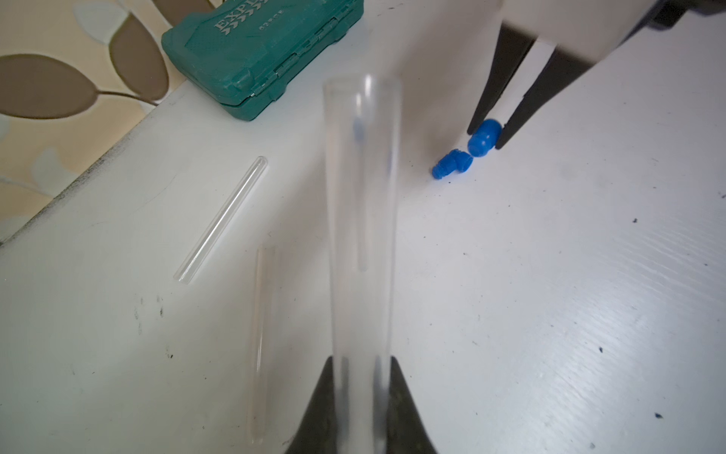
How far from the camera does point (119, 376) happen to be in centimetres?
23.5

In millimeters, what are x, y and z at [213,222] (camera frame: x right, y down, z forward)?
(-164, -4, 280)

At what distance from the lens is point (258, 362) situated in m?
0.22

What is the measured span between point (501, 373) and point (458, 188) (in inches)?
5.73

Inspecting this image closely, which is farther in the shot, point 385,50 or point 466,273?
point 385,50

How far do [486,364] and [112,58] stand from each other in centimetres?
56.7

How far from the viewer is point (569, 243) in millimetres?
205

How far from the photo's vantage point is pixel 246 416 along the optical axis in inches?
7.96

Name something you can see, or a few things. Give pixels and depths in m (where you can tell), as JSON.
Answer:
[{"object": "empty tube", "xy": [222, 218], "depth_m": 0.280}, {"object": "gripped stopper", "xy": [484, 137], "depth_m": 0.203}, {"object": "clear test tube", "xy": [361, 216]}, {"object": "loose stopper", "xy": [450, 164], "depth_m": 0.241}]

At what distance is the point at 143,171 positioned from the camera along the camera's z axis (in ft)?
1.11

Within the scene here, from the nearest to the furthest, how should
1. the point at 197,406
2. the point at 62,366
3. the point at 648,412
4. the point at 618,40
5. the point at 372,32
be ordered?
the point at 618,40 → the point at 648,412 → the point at 197,406 → the point at 62,366 → the point at 372,32

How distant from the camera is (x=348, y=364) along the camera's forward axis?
0.19 m

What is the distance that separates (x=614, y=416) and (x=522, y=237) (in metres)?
0.12

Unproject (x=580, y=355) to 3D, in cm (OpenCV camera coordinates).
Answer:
(15.3, 8.4, 17.7)

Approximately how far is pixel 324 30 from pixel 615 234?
14.73 inches

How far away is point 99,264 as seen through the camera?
291 mm

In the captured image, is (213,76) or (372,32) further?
(372,32)

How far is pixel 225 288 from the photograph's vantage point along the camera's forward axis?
0.815 ft
